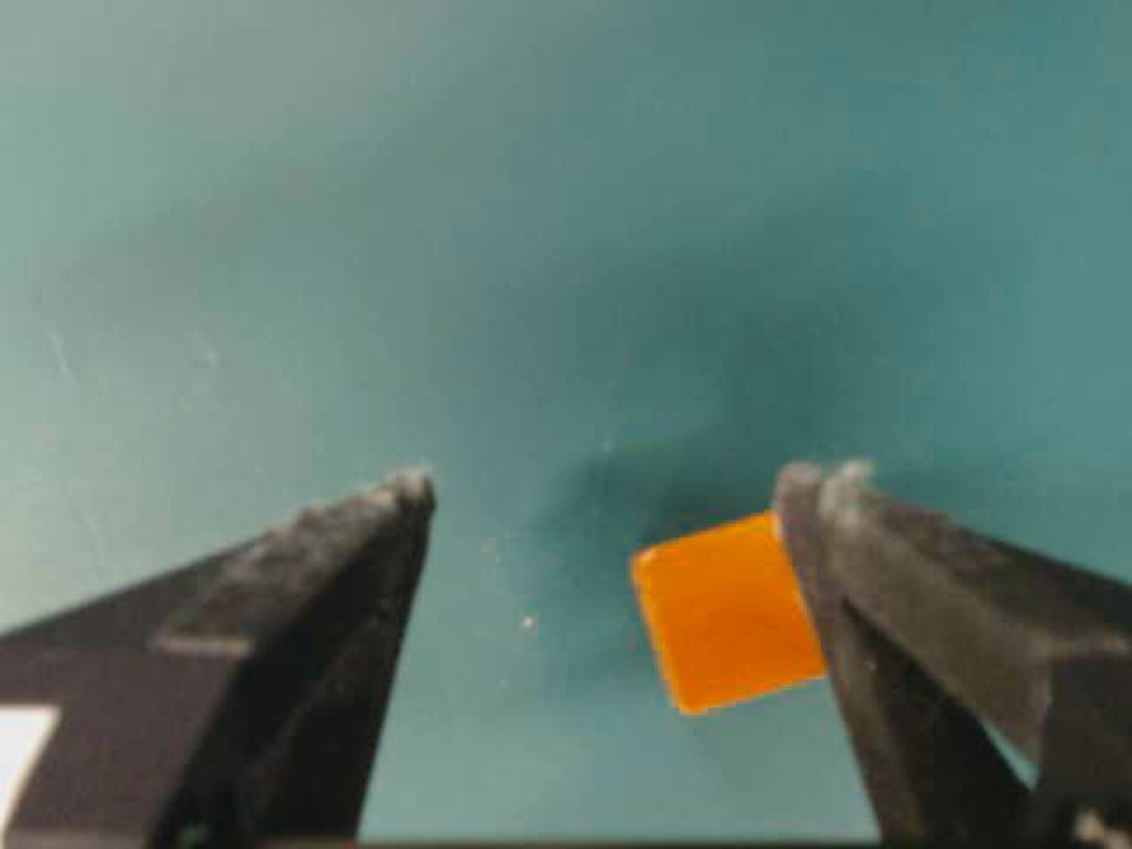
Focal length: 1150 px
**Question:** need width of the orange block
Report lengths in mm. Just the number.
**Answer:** 21

